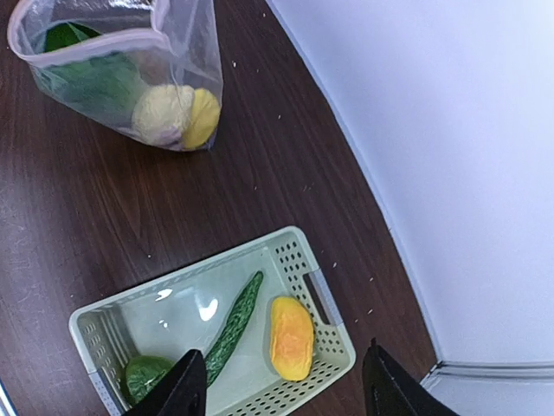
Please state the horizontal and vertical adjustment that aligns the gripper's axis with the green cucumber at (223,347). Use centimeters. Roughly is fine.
left: 7 centimeters, down: 21 centimeters
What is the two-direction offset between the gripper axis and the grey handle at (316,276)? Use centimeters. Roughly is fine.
right: 4 centimeters, down: 14 centimeters
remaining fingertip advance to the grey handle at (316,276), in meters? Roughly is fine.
about 0.23 meters
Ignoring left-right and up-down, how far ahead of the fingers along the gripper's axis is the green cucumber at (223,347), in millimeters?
about 174 millimeters
